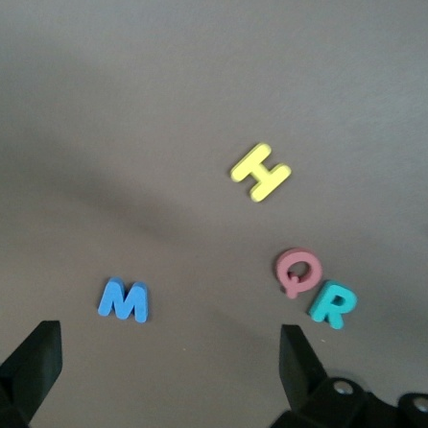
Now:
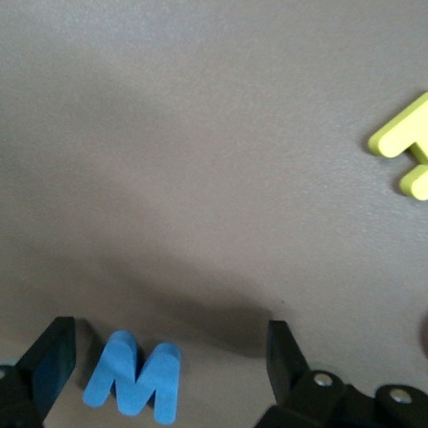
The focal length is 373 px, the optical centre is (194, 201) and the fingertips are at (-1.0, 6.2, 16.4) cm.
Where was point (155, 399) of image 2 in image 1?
[135, 310]
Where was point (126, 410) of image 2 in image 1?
[120, 316]
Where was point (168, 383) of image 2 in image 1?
[140, 301]
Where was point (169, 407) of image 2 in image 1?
[142, 313]
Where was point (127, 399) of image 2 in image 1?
[120, 311]
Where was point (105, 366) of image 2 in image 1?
[107, 295]
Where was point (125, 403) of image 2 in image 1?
[120, 313]
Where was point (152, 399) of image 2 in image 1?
[133, 310]
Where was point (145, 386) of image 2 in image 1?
[129, 304]
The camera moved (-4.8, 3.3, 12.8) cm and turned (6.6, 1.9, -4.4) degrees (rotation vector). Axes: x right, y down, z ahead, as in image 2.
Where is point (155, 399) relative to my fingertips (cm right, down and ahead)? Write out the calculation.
In image 1: (135, 310)
Lens distortion: small
With the camera's turn undone = (135, 310) rotated by (-6.6, -1.9, 4.4) degrees = (109, 354)
Disparity in x = 109 - 155 = -46 px
Pixels from centre = 109 - 194 = -85 px
Depth = (focal length * move right - pixels from centre * move ahead) / disparity = (373 * (-4.8) - (-85) * 12.8) / (-46) = (-1790.4 - (-1088)) / (-46) = -702.4 / (-46) = 15.3 cm
Right of the camera = (x - centre x) * depth / focal length = (155 - 194) * 15.3 / 373 = -1.6 cm
Down from the camera = (y - centre y) * depth / focal length = (399 - 201) * 15.3 / 373 = 8.1 cm
Offset = (right, down, depth) - fingertips = (-1.6, 8.1, 15.3) - (-1.0, 6.2, 16.4) = (-0.6, 1.9, -1.1) cm
Between the fingers? maybe
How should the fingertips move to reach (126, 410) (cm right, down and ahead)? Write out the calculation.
In image 1: (120, 316)
Lens distortion: small
With the camera's turn undone = (120, 316) rotated by (-6.6, -1.9, 4.4) degrees = (93, 359)
Disparity in y = 359 - 410 = -51 px
Pixels from centre = 359 - 201 = 158 px
Depth = (focal length * move down - pixels from centre * move ahead) / disparity = (373 * 3.3 - 158 * 12.8) / (-51) = (1230.9 - 2022.4) / (-51) = -791.5 / (-51) = 15.5 cm
Right of the camera = (x - centre x) * depth / focal length = (126 - 194) * 15.5 / 373 = -2.8 cm
Down from the camera = (y - centre y) * depth / focal length = (410 - 201) * 15.5 / 373 = 8.7 cm
Offset = (right, down, depth) - fingertips = (-2.8, 8.7, 15.5) - (-1.0, 6.2, 16.4) = (-1.8, 2.5, -0.9) cm
Between the fingers? no
